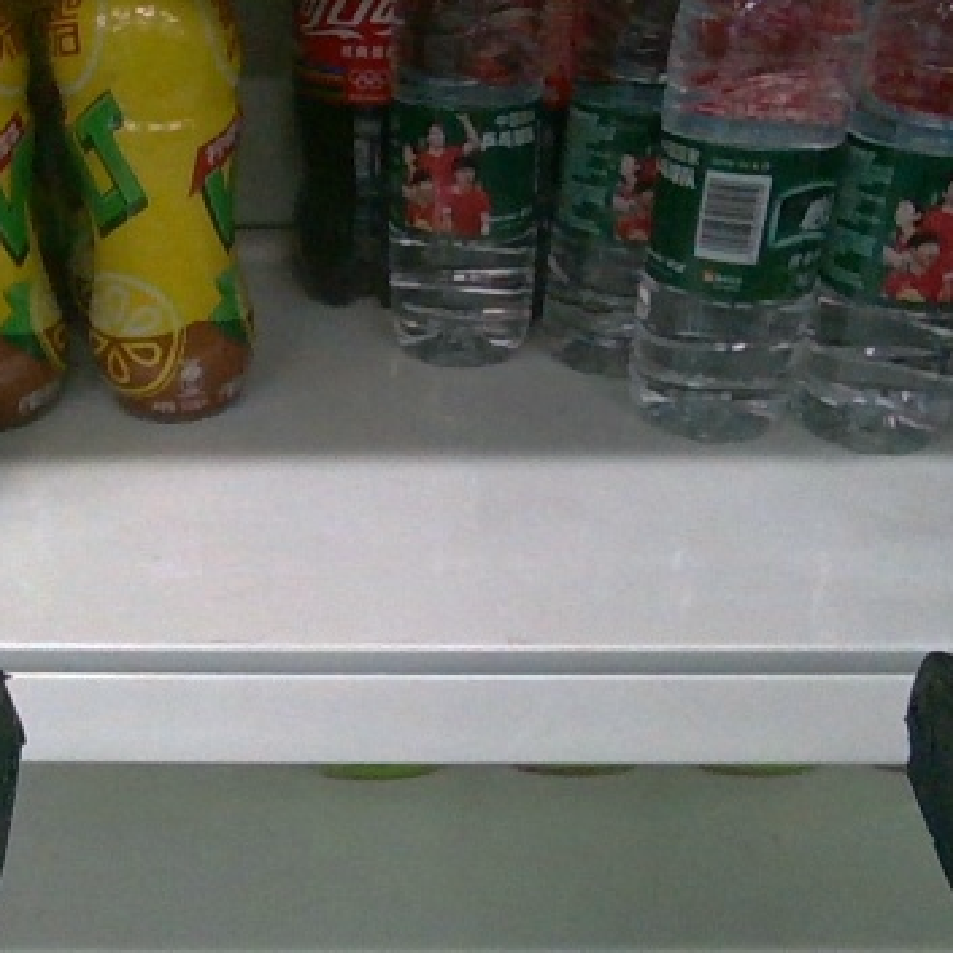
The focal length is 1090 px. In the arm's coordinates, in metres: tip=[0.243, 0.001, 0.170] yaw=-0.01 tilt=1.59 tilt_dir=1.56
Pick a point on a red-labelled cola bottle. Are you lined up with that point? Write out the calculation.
Red-labelled cola bottle: at (349, 109)
Spot straight below the gripper: below the image
Error right in the image ≈ -0.009 m
Error up in the image ≈ 0.426 m
Image right, in the arm's axes = (cos(yaw), sin(yaw)) = (cos(-0.01), sin(-0.01)) = (1.000, -0.010)
Image up, in the arm's axes = (-sin(yaw), cos(yaw)) = (0.010, 1.000)
Move = error right × image right + error up × image up = -0.009 × (1.000, -0.010) + 0.426 × (0.010, 1.000) = (-0.005, 0.426) m
New position = tip + move = (0.243, 0.001) + (-0.005, 0.426) = (0.238, 0.427) m
Distance to move = √((-0.005)² + 0.426²) = 0.426 m
Lined up (within 0.02 m)? 0.426 ≥ 0.02, so no
